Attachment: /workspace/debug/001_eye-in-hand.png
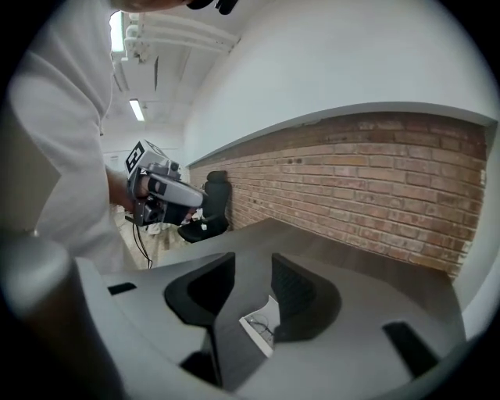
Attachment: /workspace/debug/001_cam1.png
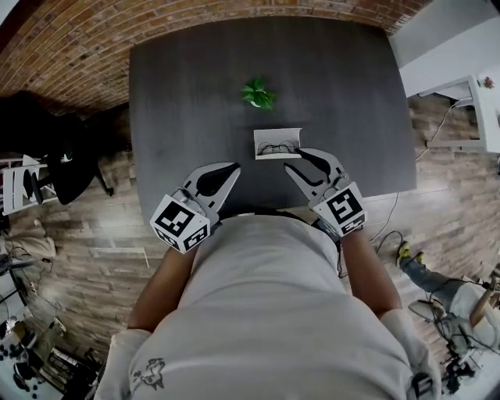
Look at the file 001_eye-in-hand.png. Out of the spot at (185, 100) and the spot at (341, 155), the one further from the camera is the spot at (185, 100).
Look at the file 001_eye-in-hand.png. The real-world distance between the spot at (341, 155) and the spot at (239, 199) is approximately 108.0 cm.
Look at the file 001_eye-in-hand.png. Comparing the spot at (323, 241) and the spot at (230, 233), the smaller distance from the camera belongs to the spot at (323, 241).
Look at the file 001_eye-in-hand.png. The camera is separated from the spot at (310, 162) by 64.6 cm.
